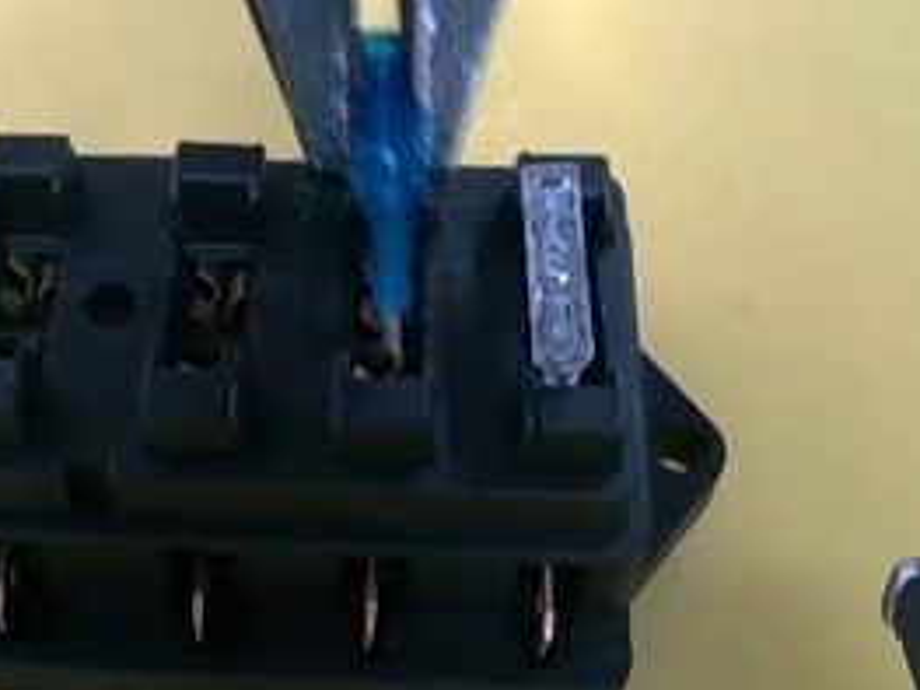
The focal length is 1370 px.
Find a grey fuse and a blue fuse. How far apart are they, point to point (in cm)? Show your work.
Grey fuse: pixel (564, 267), depth ≈ 10.8 cm
Blue fuse: pixel (379, 187), depth ≈ 10.6 cm
Gap in the image plane ≈ 1.6 cm
Depth gap = 10.8 − 10.6 = 0.2 cm
Distance = √(gap in the image plane² + depth gap²) = √(1.6² + 0.2²) = 1.6 cm
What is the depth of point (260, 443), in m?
0.105
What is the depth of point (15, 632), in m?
0.117
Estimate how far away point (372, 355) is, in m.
0.108
